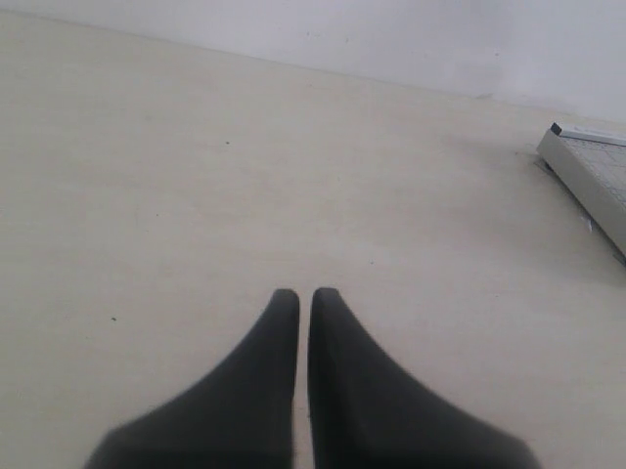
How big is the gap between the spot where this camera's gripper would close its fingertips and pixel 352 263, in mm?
251

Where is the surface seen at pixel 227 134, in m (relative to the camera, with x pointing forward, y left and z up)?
(0.476, 0.083, 0.077)

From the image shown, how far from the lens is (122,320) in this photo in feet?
0.944

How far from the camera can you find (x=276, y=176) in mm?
437

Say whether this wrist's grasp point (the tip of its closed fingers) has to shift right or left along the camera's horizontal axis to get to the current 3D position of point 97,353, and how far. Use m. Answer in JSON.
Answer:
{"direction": "left", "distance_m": 0.120}

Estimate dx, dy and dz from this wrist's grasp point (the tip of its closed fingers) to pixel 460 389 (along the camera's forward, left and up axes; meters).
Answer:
(0.181, -0.091, -0.078)

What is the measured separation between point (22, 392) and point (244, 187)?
223mm

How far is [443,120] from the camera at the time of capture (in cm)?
61.1

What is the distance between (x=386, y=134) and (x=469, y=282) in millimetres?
228

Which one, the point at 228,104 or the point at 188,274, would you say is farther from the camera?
the point at 228,104

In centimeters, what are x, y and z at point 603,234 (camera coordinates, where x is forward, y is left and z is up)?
(47.5, -28.5, -2.2)

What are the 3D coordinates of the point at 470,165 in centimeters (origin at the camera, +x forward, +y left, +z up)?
(53.3, -17.7, 5.2)

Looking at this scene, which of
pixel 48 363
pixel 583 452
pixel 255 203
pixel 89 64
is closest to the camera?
pixel 48 363

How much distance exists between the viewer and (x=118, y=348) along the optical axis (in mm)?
274

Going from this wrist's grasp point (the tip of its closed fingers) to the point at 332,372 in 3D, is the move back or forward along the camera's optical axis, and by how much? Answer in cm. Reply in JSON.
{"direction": "back", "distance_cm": 4.0}

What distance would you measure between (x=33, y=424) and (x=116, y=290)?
89 mm

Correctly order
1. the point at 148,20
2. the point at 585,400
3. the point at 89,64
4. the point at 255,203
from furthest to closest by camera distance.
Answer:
the point at 148,20
the point at 89,64
the point at 255,203
the point at 585,400

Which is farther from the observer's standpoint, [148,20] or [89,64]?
[148,20]

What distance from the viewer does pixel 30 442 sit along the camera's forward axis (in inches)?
8.96

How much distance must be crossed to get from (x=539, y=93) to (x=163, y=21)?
1.719 feet

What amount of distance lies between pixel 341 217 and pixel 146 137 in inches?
7.62

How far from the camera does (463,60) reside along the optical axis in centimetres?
65.8

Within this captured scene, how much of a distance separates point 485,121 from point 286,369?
62.2 cm

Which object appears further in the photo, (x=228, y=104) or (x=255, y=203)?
(x=228, y=104)

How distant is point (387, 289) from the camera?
354 millimetres

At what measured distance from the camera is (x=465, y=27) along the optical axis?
0.628 meters

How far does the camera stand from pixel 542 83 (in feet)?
2.250
